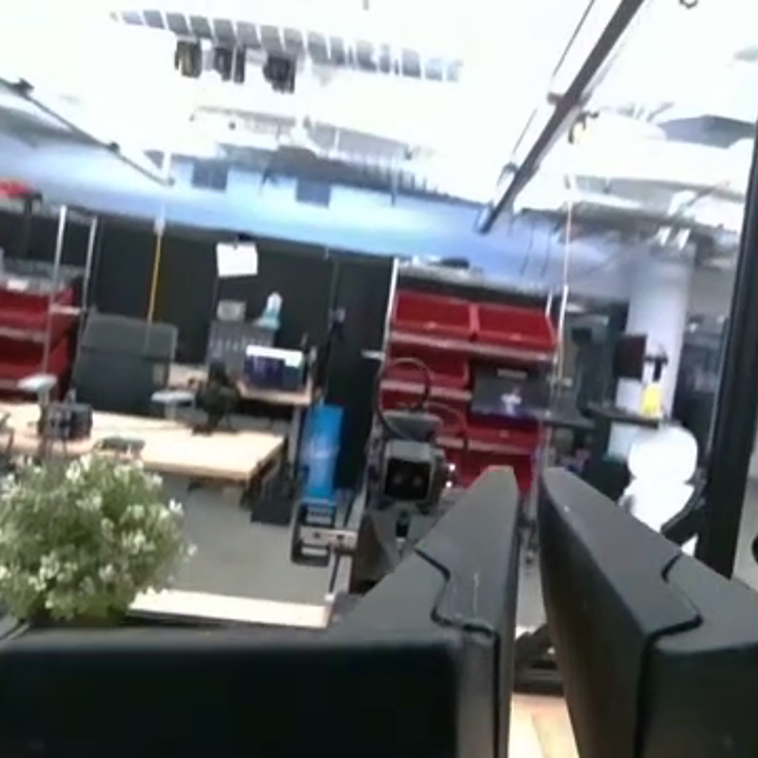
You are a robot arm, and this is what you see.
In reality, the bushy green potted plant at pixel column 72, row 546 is 16.1 centimeters wide.
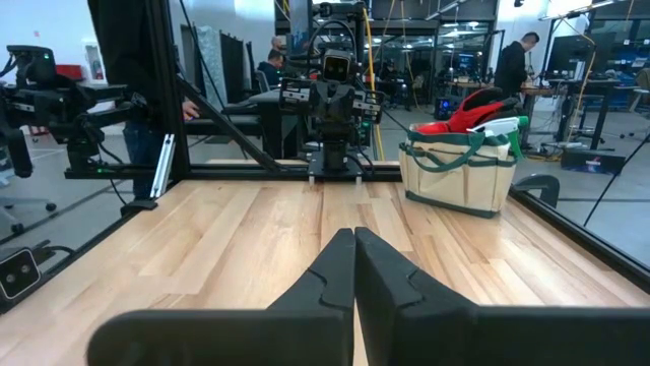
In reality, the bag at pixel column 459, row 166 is 13.5 centimeters wide.
